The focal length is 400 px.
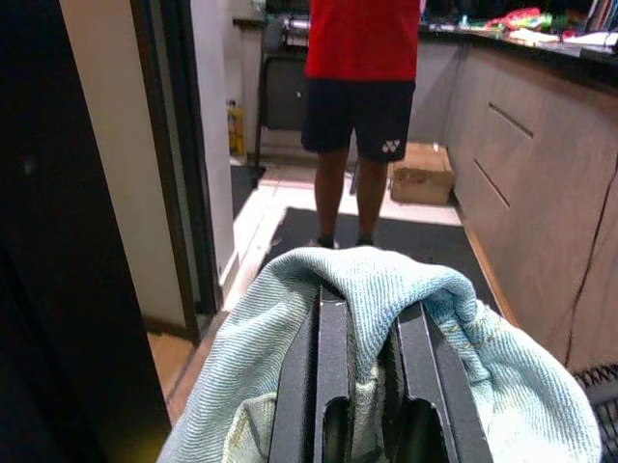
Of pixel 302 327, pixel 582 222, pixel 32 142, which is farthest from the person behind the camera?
pixel 582 222

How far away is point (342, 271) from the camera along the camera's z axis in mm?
91

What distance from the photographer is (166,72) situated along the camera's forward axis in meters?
0.850

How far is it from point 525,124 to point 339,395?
54.85 inches

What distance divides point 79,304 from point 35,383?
0.185ft

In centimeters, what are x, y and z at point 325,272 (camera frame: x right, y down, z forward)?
(0.3, 0.9, 9.5)

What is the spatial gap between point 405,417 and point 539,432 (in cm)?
3.6

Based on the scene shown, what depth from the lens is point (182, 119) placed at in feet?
2.987

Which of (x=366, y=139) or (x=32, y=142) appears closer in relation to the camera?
(x=32, y=142)

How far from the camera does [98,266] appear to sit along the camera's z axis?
0.299 meters

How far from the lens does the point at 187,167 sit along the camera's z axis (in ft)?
3.166

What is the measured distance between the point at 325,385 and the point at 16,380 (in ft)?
0.787

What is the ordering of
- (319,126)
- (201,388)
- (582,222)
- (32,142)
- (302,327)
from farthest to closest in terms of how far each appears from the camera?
(319,126) → (582,222) → (32,142) → (201,388) → (302,327)

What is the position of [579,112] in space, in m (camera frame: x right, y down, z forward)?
(0.655, -0.301, 0.972)

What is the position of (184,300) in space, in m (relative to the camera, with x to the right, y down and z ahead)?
(-0.337, 0.174, 1.040)

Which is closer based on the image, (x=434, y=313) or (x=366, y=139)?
(x=434, y=313)

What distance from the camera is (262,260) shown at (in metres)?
1.438

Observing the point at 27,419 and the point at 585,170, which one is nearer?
the point at 27,419

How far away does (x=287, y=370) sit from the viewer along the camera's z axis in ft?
0.242

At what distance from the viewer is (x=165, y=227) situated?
0.953m

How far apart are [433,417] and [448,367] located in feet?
0.033

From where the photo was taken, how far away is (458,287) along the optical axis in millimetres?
94

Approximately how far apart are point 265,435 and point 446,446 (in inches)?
2.07
